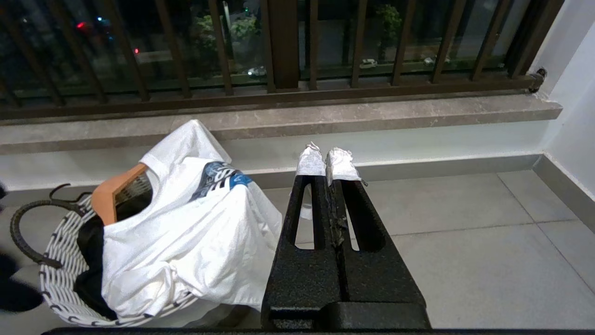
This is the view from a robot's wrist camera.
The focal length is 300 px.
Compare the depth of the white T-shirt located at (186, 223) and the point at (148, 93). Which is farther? point at (148, 93)
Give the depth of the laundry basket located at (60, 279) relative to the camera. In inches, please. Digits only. 20.7
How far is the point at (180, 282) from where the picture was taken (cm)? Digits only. 47.3
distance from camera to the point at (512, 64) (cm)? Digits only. 92.4
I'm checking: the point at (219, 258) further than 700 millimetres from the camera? Nope
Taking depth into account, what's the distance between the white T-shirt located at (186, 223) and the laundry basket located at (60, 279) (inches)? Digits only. 9.7
